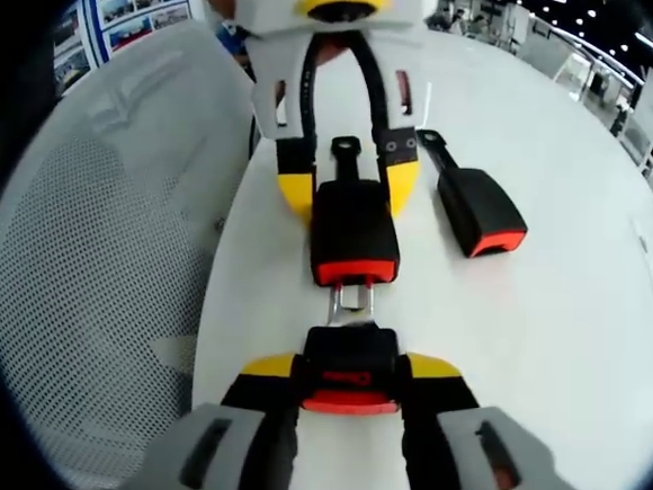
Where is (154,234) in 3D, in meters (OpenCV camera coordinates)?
(-0.138, -0.009, 0.155)

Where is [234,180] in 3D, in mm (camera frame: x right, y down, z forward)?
(-103, -71, 246)

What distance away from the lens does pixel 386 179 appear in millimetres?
141

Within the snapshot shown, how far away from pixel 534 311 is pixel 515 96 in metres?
0.495

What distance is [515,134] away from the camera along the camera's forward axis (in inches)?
9.04

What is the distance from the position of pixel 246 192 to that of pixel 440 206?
169 millimetres

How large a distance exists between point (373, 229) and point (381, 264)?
2.1cm

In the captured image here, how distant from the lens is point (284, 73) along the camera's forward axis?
0.325 feet

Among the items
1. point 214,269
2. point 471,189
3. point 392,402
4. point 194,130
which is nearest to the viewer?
point 392,402

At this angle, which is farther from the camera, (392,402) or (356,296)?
(356,296)

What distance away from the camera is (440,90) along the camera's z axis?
0.984 feet

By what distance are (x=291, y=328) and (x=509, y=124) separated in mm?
390

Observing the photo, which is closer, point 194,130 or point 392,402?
point 392,402

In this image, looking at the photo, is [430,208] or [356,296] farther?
[430,208]

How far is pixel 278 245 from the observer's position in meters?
0.172

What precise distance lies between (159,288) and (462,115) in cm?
39.2

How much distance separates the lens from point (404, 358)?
0.100 m

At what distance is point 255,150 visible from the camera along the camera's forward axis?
243 mm

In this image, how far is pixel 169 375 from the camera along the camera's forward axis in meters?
0.133

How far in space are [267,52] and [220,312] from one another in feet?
0.531

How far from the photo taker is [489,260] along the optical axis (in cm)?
14.5

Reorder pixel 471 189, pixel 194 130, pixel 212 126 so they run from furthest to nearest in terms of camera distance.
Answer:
pixel 212 126
pixel 194 130
pixel 471 189

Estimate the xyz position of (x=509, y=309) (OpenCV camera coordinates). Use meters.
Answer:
(0.125, 0.044, 0.124)
